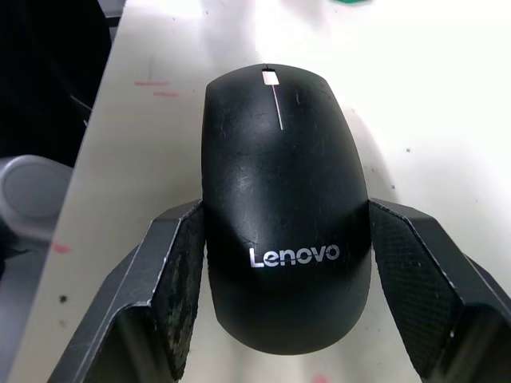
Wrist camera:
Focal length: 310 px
<question>how long is the glossy black mouse cover @ 288,241 actually, not in the image
Measure in centimetres.</question>
<answer>Roughly 10.1 cm.</answer>
<question>How wide does the hand have to open to take the glossy black mouse cover @ 288,241 in centimetres?</question>
<answer>Roughly 5.1 cm.</answer>
<question>The glossy black mouse cover @ 288,241 — depth in centimetres?</question>
<answer>Roughly 8.5 cm.</answer>
